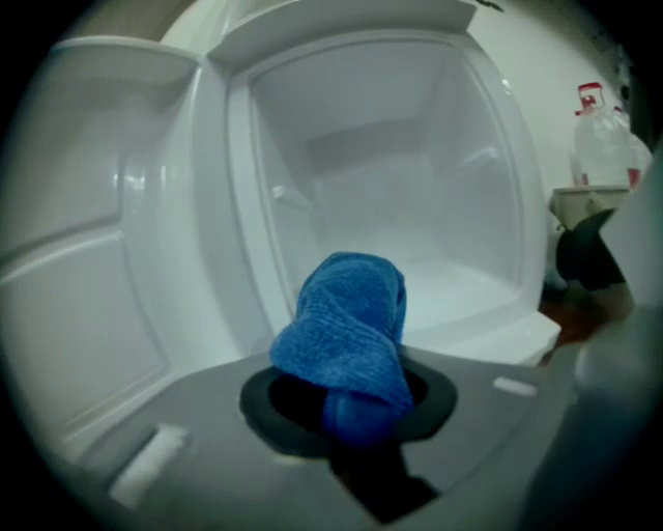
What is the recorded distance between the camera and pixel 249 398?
0.047 m

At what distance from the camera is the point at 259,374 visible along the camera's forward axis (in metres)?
0.062
